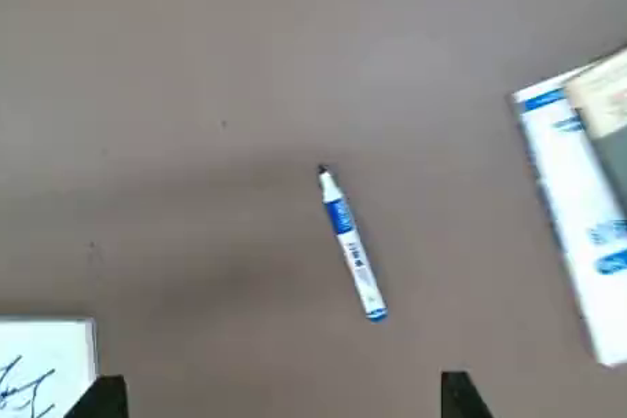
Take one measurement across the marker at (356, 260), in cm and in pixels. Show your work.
True span ≈ 13.6 cm
Opposite edges: (321, 165), (379, 319)
Span in pixels = √((379 − 321)² + (319 − 165)²) = 165 px
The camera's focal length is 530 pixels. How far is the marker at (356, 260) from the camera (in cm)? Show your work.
Depth = focal length × true span / span in pixels = 530 × 13.6 / 165 = 43.7 cm
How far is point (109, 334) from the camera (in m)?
0.46
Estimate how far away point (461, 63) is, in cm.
41.9
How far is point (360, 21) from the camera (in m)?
0.42
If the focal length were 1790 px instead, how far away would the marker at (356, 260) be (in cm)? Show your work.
Depth = focal length × true span / span in pixels = 1790 × 13.6 / 165 = 147.5 cm
